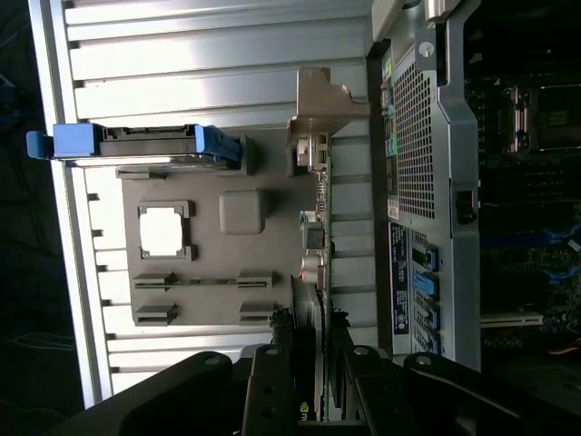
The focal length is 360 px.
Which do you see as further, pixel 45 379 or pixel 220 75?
pixel 45 379

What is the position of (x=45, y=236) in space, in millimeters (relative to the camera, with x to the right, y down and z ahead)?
(-862, 50, 1252)

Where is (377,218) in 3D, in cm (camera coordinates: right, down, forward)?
(8.9, -0.4, 36.3)

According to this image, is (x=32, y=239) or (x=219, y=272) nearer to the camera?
(x=219, y=272)

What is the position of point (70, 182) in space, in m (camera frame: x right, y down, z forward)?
(-0.239, -0.044, 0.386)

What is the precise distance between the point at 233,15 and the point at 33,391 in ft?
5.296

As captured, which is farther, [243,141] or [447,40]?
[243,141]

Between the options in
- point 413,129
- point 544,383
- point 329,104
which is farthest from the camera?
point 544,383

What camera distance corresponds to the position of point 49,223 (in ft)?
4.081

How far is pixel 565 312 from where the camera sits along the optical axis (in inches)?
14.33

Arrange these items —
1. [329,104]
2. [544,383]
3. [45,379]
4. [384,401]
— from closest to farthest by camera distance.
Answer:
1. [384,401]
2. [329,104]
3. [544,383]
4. [45,379]

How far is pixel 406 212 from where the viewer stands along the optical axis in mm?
298

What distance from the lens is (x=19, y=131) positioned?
1.217 m

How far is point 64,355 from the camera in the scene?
1323mm

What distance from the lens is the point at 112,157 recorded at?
0.749ft

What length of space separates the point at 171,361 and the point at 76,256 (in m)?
0.157

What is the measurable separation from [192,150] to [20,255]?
139.6 cm

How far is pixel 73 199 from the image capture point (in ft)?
1.277

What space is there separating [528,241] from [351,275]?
0.180 m

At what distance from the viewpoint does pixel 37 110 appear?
47.32 inches

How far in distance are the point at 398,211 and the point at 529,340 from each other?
201mm

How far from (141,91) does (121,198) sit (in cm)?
11.6

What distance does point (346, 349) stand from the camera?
113mm
